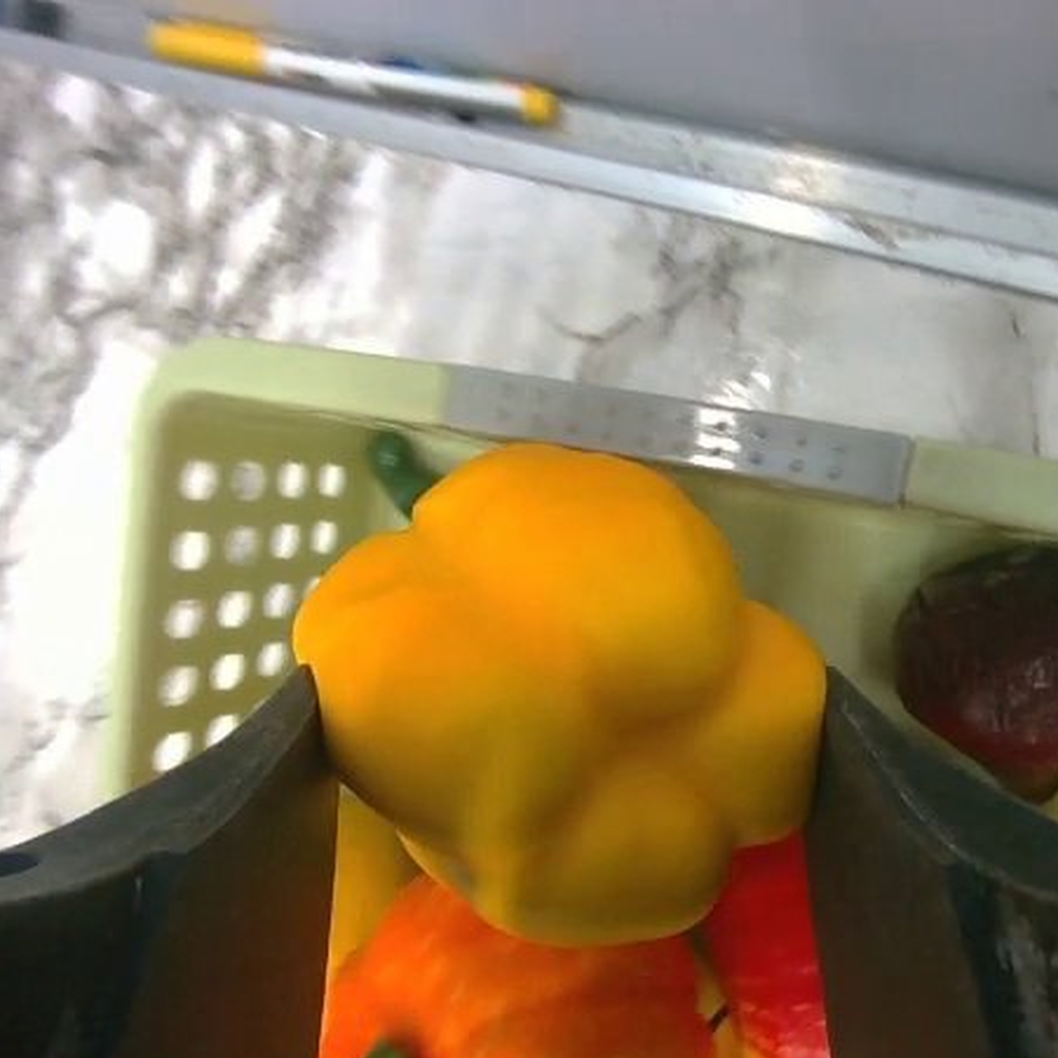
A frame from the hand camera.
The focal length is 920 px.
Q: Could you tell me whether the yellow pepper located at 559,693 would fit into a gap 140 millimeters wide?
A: yep
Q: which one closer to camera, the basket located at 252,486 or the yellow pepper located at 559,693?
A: the yellow pepper
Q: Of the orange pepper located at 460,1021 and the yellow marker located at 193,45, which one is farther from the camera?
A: the yellow marker
